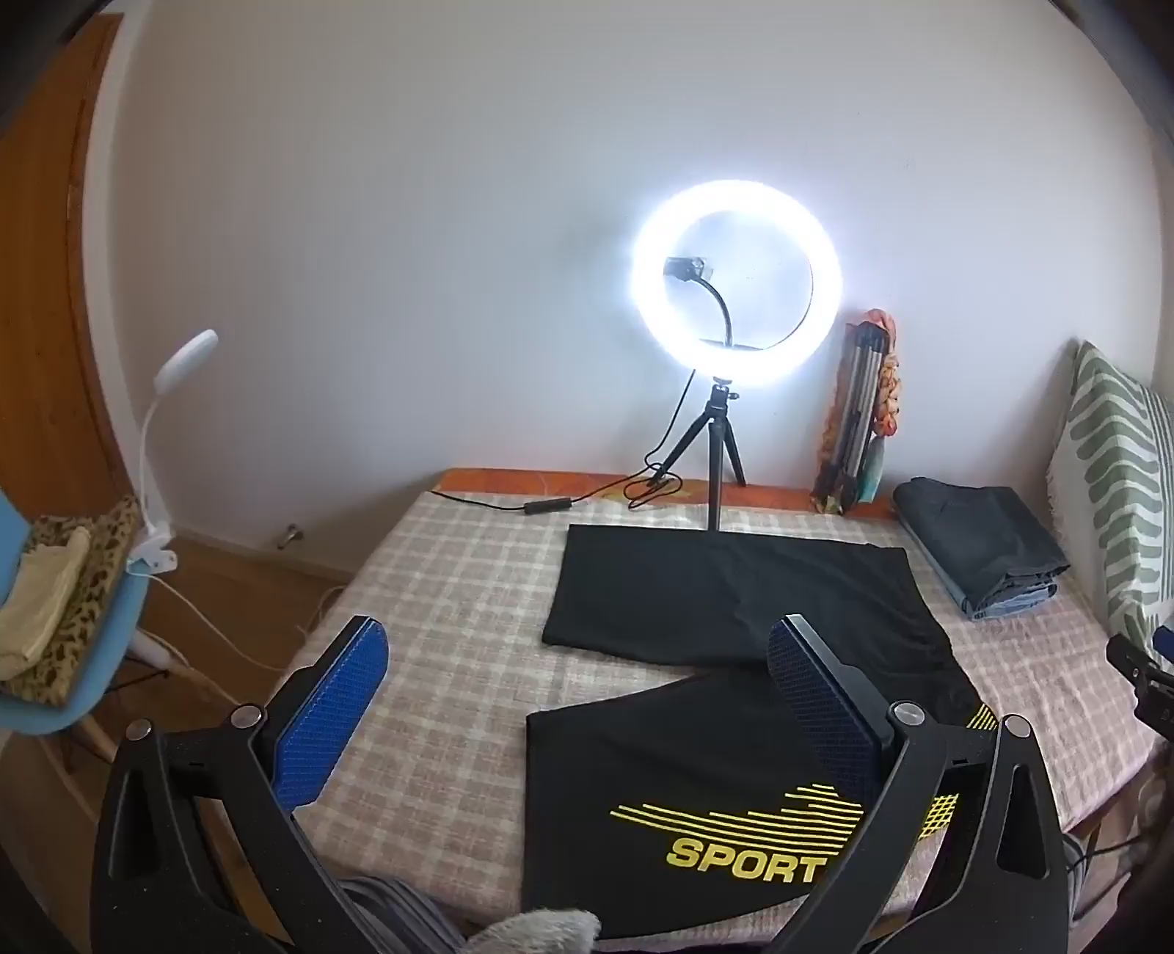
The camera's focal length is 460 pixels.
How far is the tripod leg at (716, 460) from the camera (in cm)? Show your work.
True span ~ 15.1 cm
Edge pixels: (716, 531), (717, 418)
Apparent span = sqrt((717 - 716)**2 + (531 - 418)**2) = 113 px
Distance from the camera = focal length * true span / apparent span = 460 * 15.1 / 113 = 61.5 cm
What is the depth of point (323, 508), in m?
0.891
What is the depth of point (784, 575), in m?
0.494
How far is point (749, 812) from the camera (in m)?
0.258
